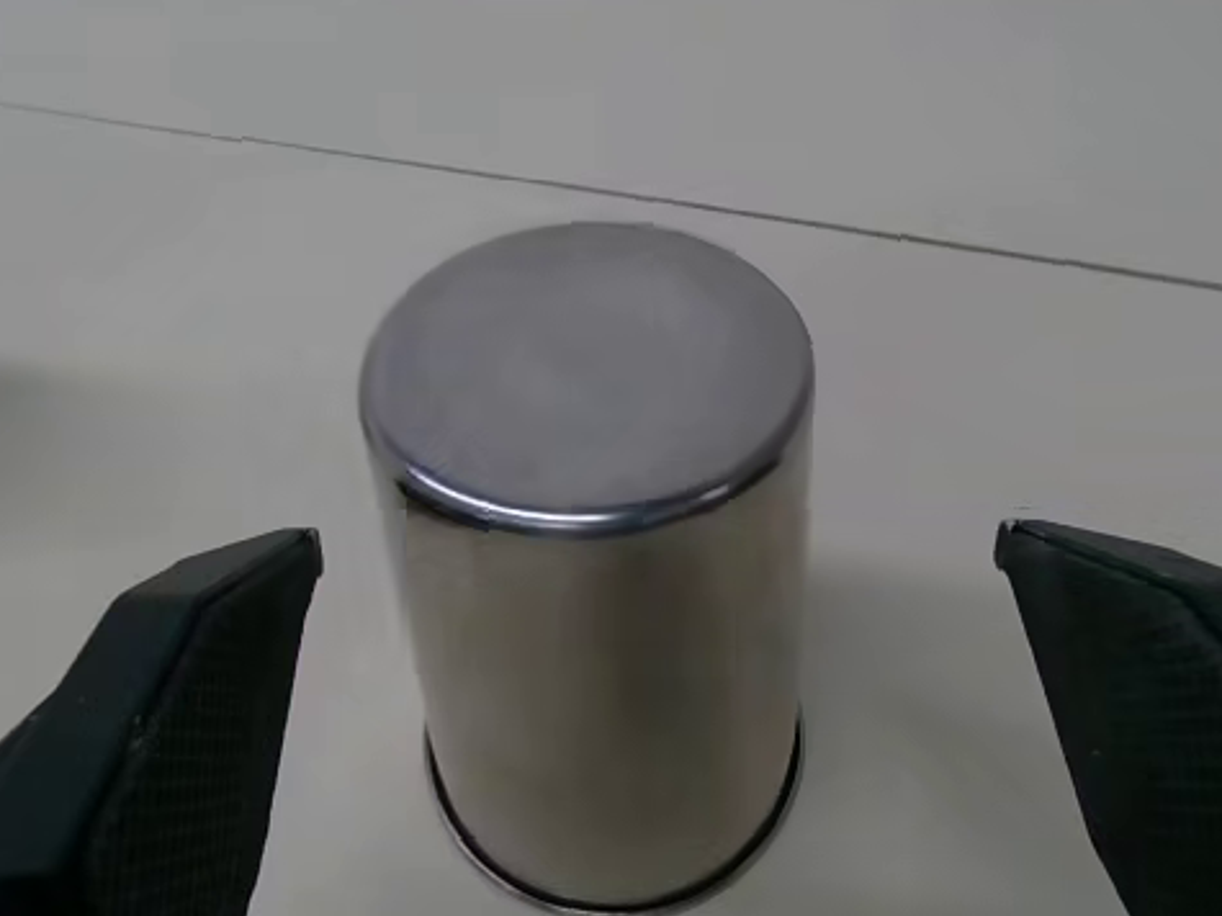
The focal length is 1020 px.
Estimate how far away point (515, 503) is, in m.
0.093
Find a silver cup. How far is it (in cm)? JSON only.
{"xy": [585, 392], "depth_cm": 10.1}
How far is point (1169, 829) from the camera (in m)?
0.074
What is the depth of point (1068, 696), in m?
0.089
